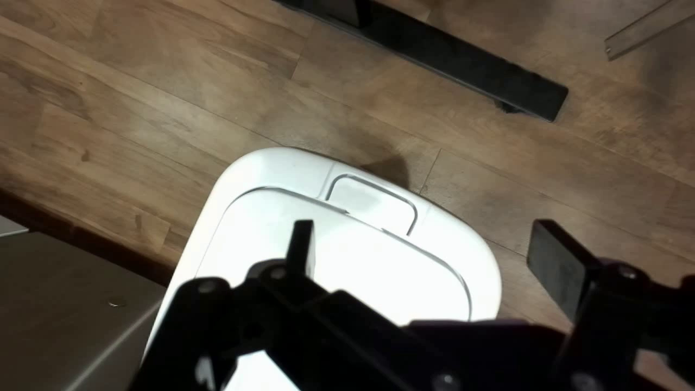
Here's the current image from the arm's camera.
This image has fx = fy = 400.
- does the point at x=649, y=65 sit closer to the lens than the point at x=146, y=340 does
Answer yes or no.
- No.
- Is the point at x=45, y=371 less than 300 millimeters away from where the picture was taken? Answer yes or no.
- No.
- How far back from the lens is the point at x=115, y=165?
- Around 1032 millimeters.
- Compute the depth of the point at x=596, y=249 in camera coordinates.
- Around 932 millimeters.
